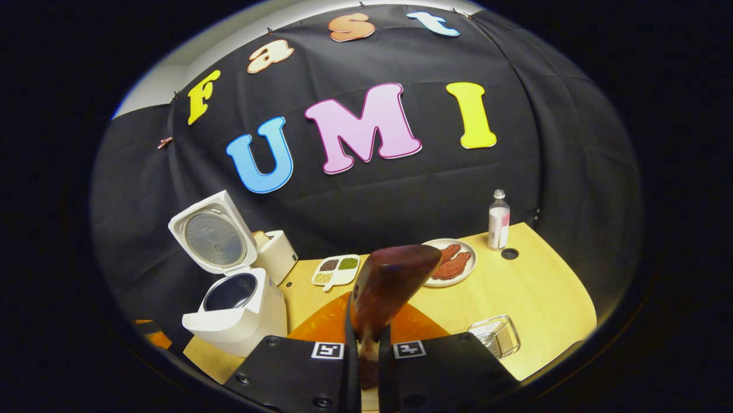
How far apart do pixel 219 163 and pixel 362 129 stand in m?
0.65

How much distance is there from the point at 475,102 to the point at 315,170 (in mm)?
681

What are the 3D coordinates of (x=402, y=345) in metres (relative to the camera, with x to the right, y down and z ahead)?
(0.016, 0.071, 0.061)

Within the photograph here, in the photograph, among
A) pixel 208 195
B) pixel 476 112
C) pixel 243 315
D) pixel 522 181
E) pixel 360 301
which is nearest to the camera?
pixel 360 301

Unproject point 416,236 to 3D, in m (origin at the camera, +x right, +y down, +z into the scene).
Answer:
(0.200, 0.134, 0.709)

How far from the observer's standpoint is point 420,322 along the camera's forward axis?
0.09 metres

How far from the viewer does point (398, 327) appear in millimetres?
80

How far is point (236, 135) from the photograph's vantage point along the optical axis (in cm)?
58.1

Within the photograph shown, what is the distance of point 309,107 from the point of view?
1.855 ft

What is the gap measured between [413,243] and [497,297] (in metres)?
0.45

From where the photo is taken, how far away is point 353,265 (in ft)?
1.88

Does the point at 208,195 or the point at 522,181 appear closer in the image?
the point at 522,181

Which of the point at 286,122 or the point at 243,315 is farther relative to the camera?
the point at 286,122

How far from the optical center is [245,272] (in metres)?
0.41

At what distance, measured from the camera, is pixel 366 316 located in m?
0.07

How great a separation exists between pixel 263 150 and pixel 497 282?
2.961 ft

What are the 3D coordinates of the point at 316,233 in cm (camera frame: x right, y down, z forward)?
(-20.6, 12.4, 74.5)

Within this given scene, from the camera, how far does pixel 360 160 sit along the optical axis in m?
0.63

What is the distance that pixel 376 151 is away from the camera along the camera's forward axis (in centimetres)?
61.4

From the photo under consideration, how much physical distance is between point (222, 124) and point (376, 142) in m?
0.68

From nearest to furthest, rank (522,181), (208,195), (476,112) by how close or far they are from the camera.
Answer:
(476,112) < (522,181) < (208,195)

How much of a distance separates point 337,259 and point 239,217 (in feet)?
1.25

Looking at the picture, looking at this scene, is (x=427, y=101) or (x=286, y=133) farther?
(x=286, y=133)
